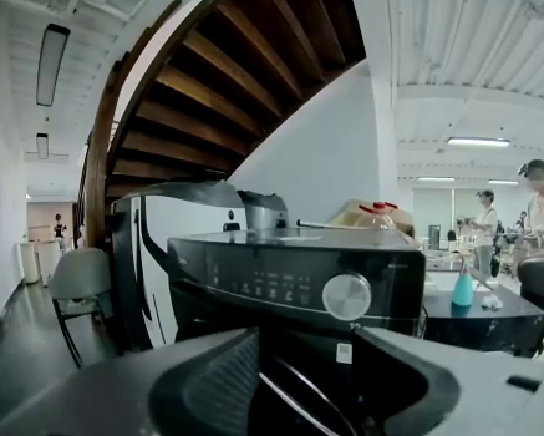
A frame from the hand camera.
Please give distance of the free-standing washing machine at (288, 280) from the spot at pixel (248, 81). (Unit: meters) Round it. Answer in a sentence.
My estimate is 1.6 m.
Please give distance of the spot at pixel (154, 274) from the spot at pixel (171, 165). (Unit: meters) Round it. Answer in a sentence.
My estimate is 1.4 m.
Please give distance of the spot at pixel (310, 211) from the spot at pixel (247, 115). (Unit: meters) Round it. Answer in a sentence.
My estimate is 1.1 m.
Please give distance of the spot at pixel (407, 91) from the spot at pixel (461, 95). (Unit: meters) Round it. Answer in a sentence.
My estimate is 0.7 m.
